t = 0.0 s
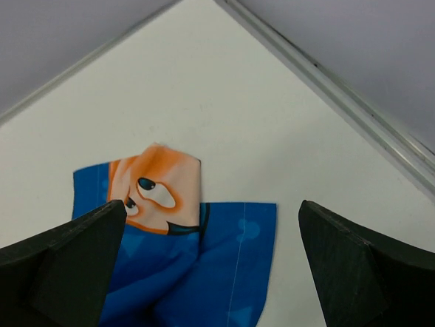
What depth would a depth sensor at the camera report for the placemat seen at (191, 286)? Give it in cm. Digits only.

37

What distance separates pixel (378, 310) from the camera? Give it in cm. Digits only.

8

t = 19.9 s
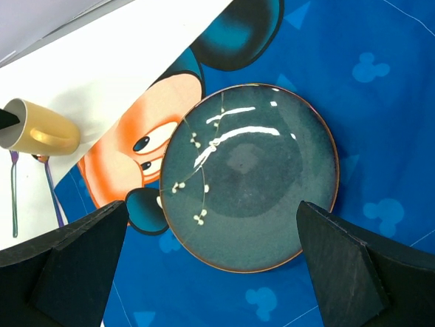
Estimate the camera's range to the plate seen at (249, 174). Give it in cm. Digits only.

34

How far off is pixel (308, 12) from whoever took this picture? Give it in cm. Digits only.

35

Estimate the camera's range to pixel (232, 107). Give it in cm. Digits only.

36

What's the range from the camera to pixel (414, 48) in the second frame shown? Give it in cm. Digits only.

29

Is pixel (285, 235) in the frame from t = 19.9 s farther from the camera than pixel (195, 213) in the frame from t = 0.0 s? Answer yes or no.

no

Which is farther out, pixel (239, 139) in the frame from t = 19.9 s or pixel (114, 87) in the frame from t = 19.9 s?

pixel (114, 87) in the frame from t = 19.9 s

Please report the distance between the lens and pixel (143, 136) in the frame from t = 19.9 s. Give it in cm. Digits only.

43

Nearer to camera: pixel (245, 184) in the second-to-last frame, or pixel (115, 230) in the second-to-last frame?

pixel (115, 230) in the second-to-last frame

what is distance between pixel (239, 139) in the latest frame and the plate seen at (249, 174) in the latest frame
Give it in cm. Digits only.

5

